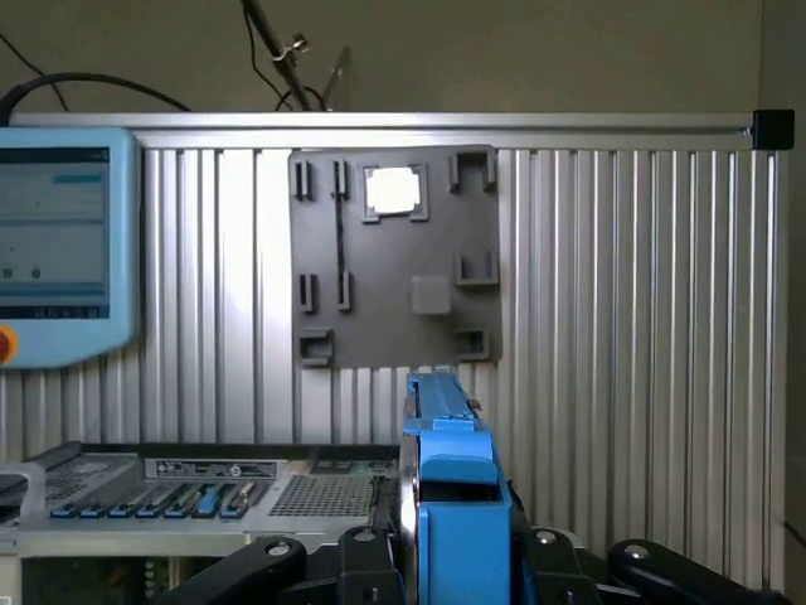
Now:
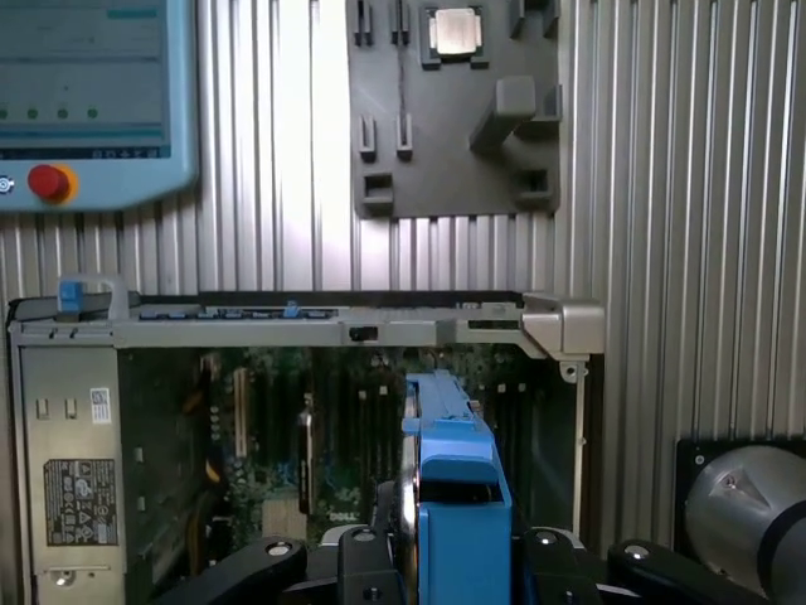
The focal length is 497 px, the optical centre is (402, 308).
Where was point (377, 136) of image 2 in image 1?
[316, 292]
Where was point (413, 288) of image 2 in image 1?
[354, 438]
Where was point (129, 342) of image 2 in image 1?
[33, 551]
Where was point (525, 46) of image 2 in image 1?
[465, 200]
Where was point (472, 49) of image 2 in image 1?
[410, 208]
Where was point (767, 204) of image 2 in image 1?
[715, 353]
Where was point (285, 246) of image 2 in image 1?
[227, 398]
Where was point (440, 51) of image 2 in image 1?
[377, 210]
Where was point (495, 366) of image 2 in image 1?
hidden
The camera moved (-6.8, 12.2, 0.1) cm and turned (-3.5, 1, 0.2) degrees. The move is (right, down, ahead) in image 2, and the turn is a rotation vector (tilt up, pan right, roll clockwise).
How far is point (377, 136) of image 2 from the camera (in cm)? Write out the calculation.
Same point in image 1: (316, 292)
Lens distortion: small
With the camera's turn undone = (316, 292) rotated by (3.5, -1, -0.2) degrees = (307, 262)
Parallax in y = 262 - 136 = 126 px
Pixels from centre = 262 - 308 = -46 px
Depth = (focal length * move down - pixels from centre * move ahead) / parallax = (497 * 12.2 - (-46) * 0.1) / 126 = (6063.4 - (-4.6)) / 126 = 6068 / 126 = 48.2 cm
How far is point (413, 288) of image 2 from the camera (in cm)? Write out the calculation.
Same point in image 1: (354, 438)
Lens distortion: small
With the camera's turn undone = (354, 438) rotated by (3.5, -1, -0.2) degrees = (346, 406)
Parallax in y = 406 - 288 = 118 px
Pixels from centre = 406 - 308 = 98 px
Depth = (focal length * move down - pixels from centre * move ahead) / parallax = (497 * 12.2 - 98 * 0.1) / 118 = (6063.4 - 9.8) / 118 = 6053.6 / 118 = 51.3 cm
